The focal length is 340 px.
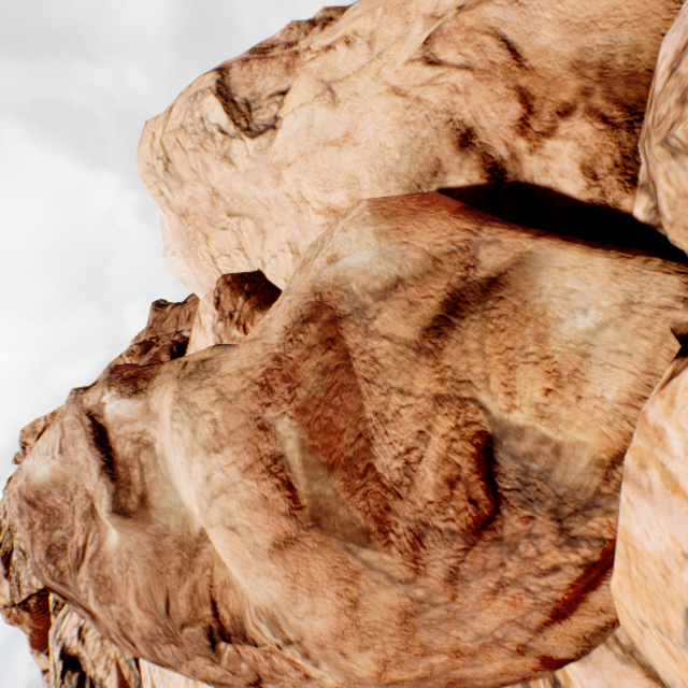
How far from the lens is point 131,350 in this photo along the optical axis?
3125 cm

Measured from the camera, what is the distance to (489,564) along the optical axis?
4.16 metres

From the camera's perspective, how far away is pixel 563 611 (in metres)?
4.30

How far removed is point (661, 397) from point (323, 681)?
657 cm

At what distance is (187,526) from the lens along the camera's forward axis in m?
7.13

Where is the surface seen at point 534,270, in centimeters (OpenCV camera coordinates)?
(263, -102, 475)

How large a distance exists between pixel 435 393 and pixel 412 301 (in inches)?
54.7

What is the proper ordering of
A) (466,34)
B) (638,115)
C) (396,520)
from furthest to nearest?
(466,34) > (638,115) > (396,520)

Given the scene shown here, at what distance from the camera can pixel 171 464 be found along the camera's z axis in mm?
6680

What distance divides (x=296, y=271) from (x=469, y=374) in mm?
3332

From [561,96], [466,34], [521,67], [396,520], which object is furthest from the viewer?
[466,34]

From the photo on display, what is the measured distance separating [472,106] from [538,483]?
6102 mm

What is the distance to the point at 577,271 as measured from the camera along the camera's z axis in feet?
14.6

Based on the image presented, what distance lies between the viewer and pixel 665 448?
318 centimetres

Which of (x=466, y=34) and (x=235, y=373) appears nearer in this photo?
(x=235, y=373)

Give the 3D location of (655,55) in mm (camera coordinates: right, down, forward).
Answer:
(4803, -4454, 5309)

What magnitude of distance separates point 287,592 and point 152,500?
4.07 metres

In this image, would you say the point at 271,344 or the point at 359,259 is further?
the point at 271,344

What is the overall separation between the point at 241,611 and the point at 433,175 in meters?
8.70

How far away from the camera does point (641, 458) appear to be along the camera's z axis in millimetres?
3516

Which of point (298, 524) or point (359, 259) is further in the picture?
point (359, 259)

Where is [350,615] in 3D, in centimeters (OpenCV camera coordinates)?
(10, 380, 482)

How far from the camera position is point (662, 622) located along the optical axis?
10.6ft
